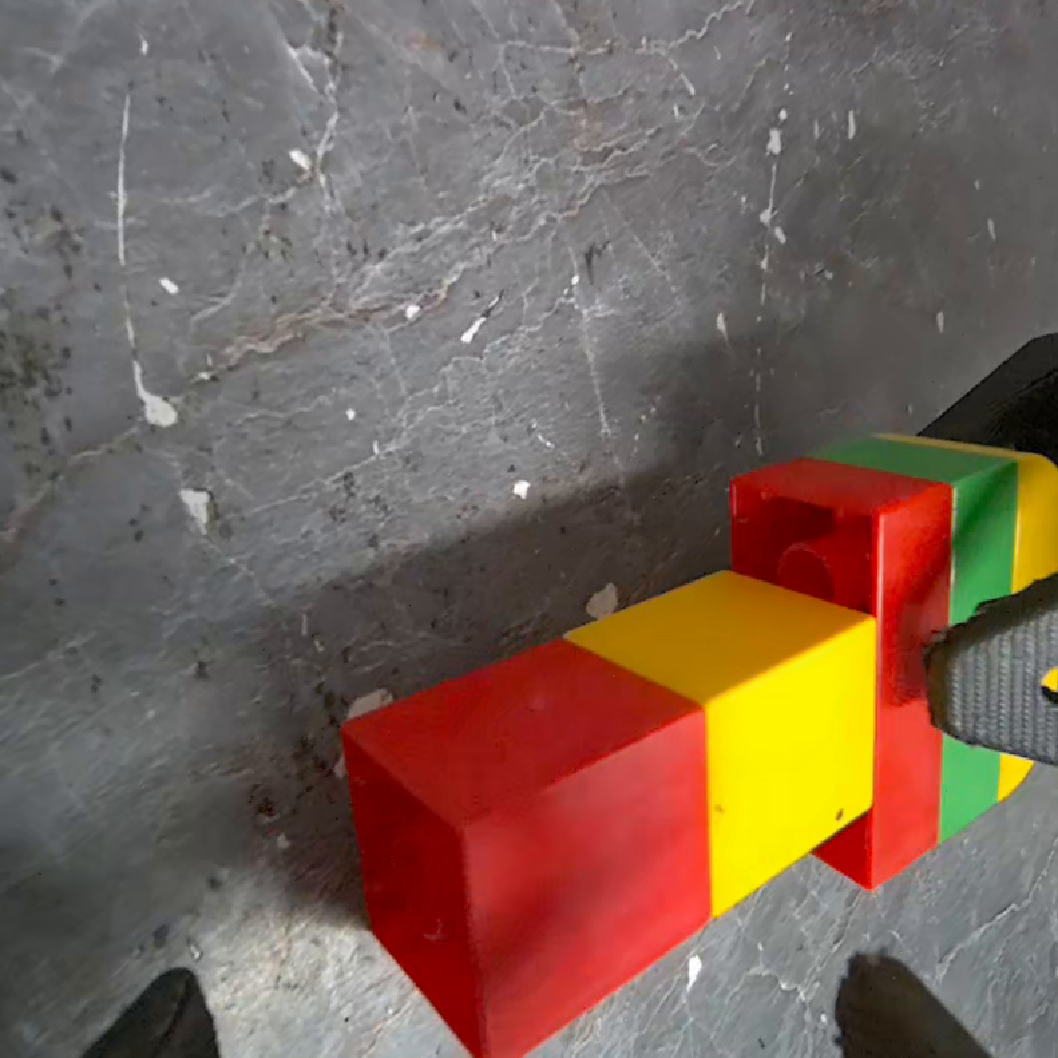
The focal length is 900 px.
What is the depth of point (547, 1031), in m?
0.111
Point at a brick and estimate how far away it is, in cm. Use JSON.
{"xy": [530, 773], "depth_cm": 10.9}
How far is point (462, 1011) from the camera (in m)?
0.108
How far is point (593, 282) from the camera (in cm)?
16.3
